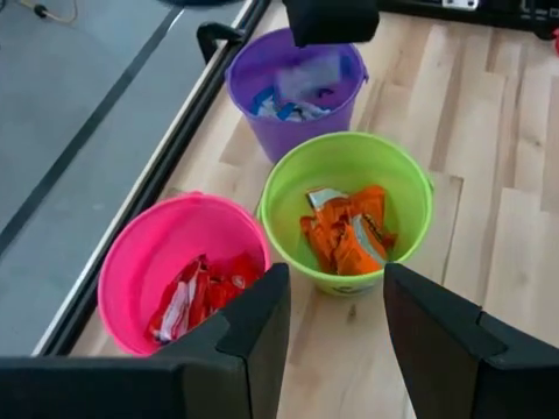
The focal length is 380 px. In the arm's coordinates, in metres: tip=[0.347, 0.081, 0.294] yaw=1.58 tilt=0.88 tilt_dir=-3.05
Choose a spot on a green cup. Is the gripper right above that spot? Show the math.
Green cup: at (345, 161)
Where the gripper would land: (343, 385)
Error right in the image ≈ 0.012 m
Error up in the image ≈ 0.202 m
Image right, in the arm's axes = (cos(yaw), sin(yaw)) = (cos(1.58), sin(1.58)) = (-0.009, 1.000)
Image up, in the arm's axes = (-sin(yaw), cos(yaw)) = (-1.000, -0.009)
Move = error right × image right + error up × image up = 0.012 × (-0.009, 1.000) + 0.202 × (-1.000, -0.009) = (-0.202, 0.010) m
Target = tip + move = (0.347, 0.081) + (-0.202, 0.010) = (0.145, 0.091) m
Length of the move = √((-0.202)² + 0.010²) = 0.202 m
Lined up (within 0.02 m)? 0.202 ≥ 0.02, so no
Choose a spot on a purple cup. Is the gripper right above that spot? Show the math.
Purple cup: at (270, 54)
Where the gripper would land: (343, 385)
Error right in the image ≈ -0.070 m
Error up in the image ≈ 0.356 m
Image right, in the arm's axes = (cos(yaw), sin(yaw)) = (cos(1.58), sin(1.58)) = (-0.009, 1.000)
Image up, in the arm's axes = (-sin(yaw), cos(yaw)) = (-1.000, -0.009)
Move = error right × image right + error up × image up = -0.070 × (-0.009, 1.000) + 0.356 × (-1.000, -0.009) = (-0.355, -0.073) m
Target = tip + move = (0.347, 0.081) + (-0.355, -0.073) = (-0.008, 0.008) m
Length of the move = √((-0.355)² + (-0.073)²) = 0.362 m
Lined up (within 0.02 m)? 0.362 ≥ 0.02, so no
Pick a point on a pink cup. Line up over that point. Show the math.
Pink cup: at (196, 225)
Where the gripper would land: (343, 385)
Error right in the image ≈ -0.138 m
Error up in the image ≈ 0.138 m
Image right, in the arm's axes = (cos(yaw), sin(yaw)) = (cos(1.58), sin(1.58)) = (-0.009, 1.000)
Image up, in the arm's axes = (-sin(yaw), cos(yaw)) = (-1.000, -0.009)
Move = error right × image right + error up × image up = -0.138 × (-0.009, 1.000) + 0.138 × (-1.000, -0.009) = (-0.137, -0.139) m
Target = tip + move = (0.347, 0.081) + (-0.137, -0.139) = (0.210, -0.058) m
Length of the move = √((-0.137)² + (-0.139)²) = 0.195 m
Lined up already (within 0.02 m)? 0.195 ≥ 0.02, so no
